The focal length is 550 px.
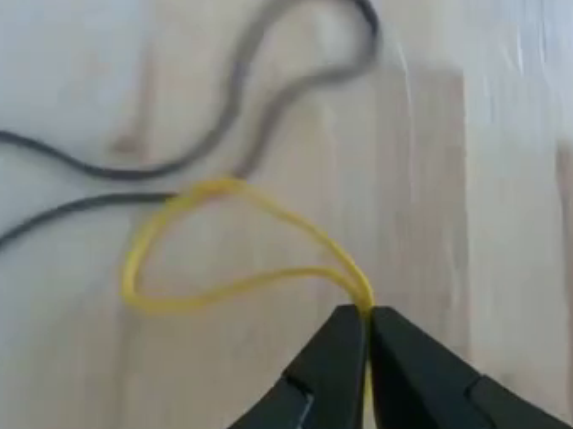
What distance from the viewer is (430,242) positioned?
150 millimetres

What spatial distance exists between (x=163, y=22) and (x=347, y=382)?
112 millimetres

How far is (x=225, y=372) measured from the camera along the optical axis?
13.6 centimetres

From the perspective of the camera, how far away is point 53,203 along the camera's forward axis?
0.136 meters

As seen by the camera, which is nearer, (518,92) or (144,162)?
(144,162)

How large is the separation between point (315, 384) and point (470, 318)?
0.301 ft

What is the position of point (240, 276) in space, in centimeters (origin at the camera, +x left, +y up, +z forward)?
(1.1, -1.6, 14.0)

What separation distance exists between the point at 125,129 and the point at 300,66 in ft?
0.160

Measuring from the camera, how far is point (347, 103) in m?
0.153

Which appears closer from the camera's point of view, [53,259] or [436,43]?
[53,259]

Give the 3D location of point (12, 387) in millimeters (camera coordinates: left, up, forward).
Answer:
(62, -40, 128)

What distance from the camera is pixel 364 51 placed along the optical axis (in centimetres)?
15.6

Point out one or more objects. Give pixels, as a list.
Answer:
- thin yellow rubber band (230, 254)
- longer dark band (75, 169)

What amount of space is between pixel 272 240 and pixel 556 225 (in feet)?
0.279

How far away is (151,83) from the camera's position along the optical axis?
0.474ft

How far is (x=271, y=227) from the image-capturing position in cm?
14.3

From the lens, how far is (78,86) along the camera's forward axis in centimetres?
14.1
